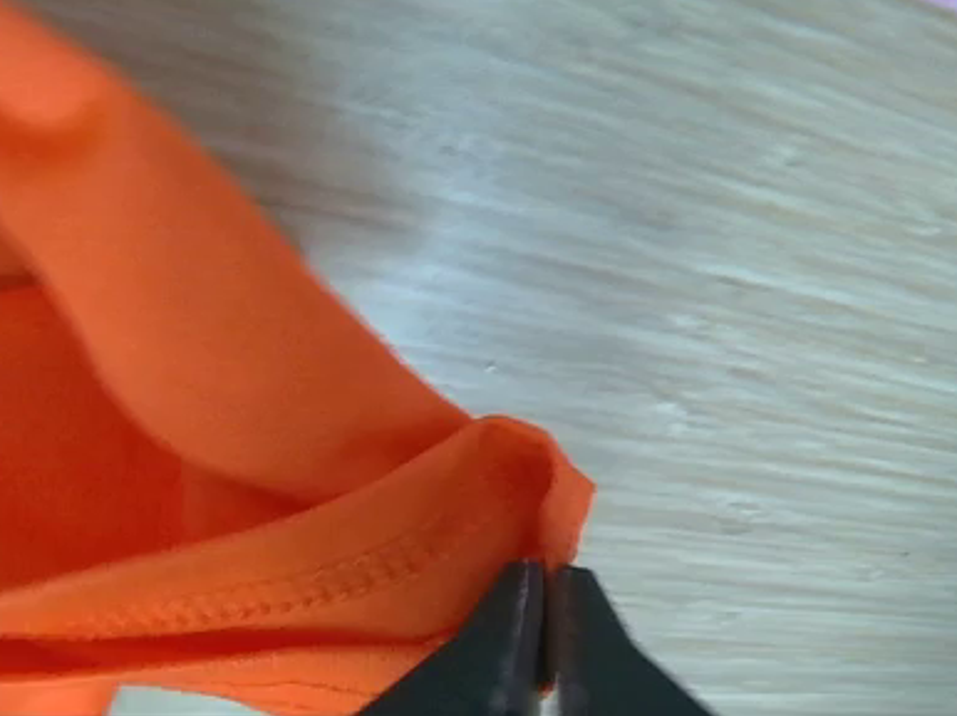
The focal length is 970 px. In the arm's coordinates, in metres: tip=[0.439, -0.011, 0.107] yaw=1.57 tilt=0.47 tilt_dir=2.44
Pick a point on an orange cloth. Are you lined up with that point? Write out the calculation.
Orange cloth: at (92, 449)
Where the gripper would land: (428, 352)
Error right in the image: about -0.072 m
Error up in the image: about -0.005 m
Image right, in the arm's axes = (cos(yaw), sin(yaw)) = (cos(1.57), sin(1.57)) = (0.001, 1.000)
Image up, in the arm's axes = (-sin(yaw), cos(yaw)) = (-1.000, 0.001)
Move = error right * image right + error up * image up = -0.072 * (0.001, 1.000) + (-0.005) * (-1.000, 0.001) = (0.005, -0.072) m
New position = tip + move = (0.439, -0.011) + (0.005, -0.072) = (0.444, -0.083) m
Distance to move = sqrt(0.005^2 + (-0.072)^2) = 0.072 m
Lined up (within 0.02 m)? 0.072 >= 0.02, so no
